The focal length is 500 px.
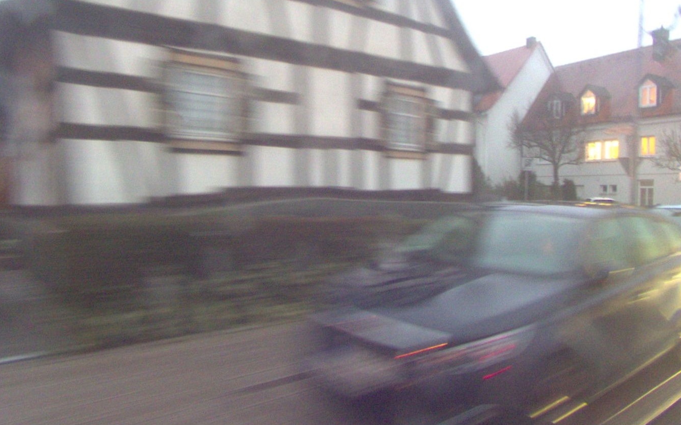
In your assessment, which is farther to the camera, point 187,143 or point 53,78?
point 187,143

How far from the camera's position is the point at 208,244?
510 cm

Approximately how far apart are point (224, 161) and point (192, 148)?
0.53 m

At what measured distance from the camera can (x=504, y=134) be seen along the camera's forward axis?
3791 centimetres

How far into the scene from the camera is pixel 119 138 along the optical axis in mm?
6596

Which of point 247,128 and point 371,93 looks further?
point 371,93

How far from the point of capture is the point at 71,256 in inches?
168

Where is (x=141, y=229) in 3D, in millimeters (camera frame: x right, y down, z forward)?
(-1847, 156, 4622)

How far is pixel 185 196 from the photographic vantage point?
7.17 m

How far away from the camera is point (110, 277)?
4.47 meters

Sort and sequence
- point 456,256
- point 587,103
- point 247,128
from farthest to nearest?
point 587,103
point 247,128
point 456,256

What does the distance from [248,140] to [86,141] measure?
2284mm

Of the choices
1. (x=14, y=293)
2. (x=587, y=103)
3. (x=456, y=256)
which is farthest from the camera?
(x=587, y=103)

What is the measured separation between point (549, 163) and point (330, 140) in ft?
106

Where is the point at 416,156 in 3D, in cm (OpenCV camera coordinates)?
(150, -106, 994)

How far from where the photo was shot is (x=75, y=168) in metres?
6.30

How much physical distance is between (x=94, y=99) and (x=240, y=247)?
9.54ft

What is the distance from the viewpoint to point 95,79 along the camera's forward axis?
639 cm

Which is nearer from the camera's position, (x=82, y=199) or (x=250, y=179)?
(x=82, y=199)

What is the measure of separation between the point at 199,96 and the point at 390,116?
11.6ft

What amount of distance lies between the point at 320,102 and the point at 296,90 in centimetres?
50

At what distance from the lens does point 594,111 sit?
30.3 m

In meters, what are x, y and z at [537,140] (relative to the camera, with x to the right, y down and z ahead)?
(12.32, -4.32, 31.66)
